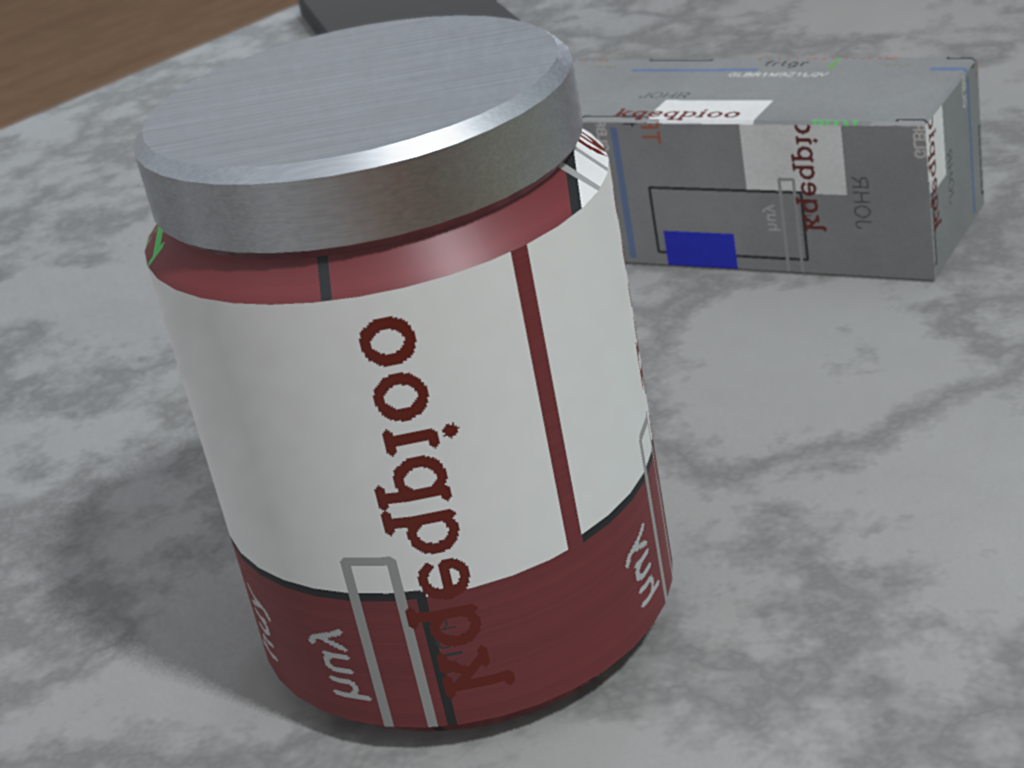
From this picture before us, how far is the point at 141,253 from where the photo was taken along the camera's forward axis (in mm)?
521

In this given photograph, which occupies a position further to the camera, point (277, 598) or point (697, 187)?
point (697, 187)

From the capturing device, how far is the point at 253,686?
31.3 cm

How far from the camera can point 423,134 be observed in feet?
0.796

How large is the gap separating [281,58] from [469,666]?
11.0cm

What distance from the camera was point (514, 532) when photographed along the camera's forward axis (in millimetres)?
269

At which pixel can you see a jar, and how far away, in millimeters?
[412, 365], 251 millimeters

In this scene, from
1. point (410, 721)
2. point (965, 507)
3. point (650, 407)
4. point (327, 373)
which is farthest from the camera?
point (650, 407)

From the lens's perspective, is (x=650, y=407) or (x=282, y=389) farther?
(x=650, y=407)

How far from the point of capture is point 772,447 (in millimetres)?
355

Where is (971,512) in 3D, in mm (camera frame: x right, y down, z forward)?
(88, 25, 321)

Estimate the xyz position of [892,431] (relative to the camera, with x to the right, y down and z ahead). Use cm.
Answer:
(8.0, 1.0, 35.2)

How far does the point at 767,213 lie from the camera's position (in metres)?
0.421

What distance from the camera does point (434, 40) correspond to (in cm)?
28.5

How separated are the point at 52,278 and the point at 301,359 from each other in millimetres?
287

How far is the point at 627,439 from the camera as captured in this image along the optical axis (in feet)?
0.926

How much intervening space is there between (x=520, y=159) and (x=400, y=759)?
10.6 centimetres
